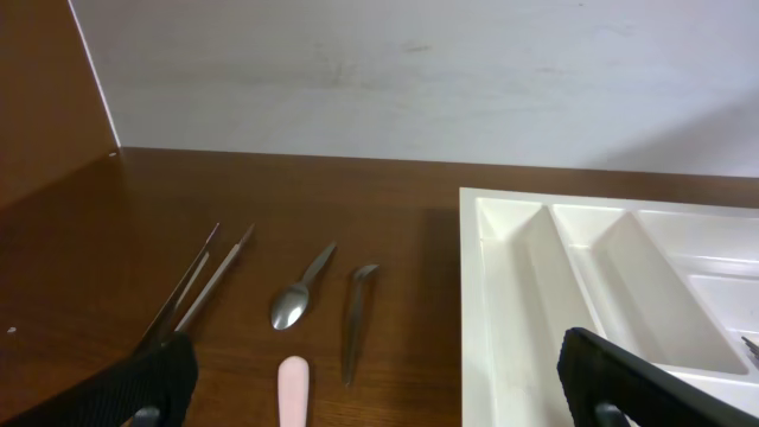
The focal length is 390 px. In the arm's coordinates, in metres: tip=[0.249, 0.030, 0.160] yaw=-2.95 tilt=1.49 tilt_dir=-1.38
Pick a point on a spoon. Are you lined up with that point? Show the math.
Spoon: at (291, 303)
Where the gripper would land if lowered straight down: below the picture
Error right in the picture: about -0.076 m
Error up in the picture: about 0.185 m
Picture right, in the arm's axes = (cos(yaw), sin(yaw)) = (cos(-2.95), sin(-2.95)) = (-0.982, -0.190)
Picture up, in the arm's axes = (-sin(yaw), cos(yaw)) = (0.190, -0.982)
Move = error right * picture right + error up * picture up = -0.076 * (-0.982, -0.190) + 0.185 * (0.190, -0.982) = (0.110, -0.167) m
Goal = tip + move = (0.249, 0.030) + (0.110, -0.167) = (0.359, -0.137) m
Length of the move = sqrt(0.110^2 + (-0.167)^2) = 0.200 m
Lined up (within 0.02 m)? 0.200 >= 0.02, so no
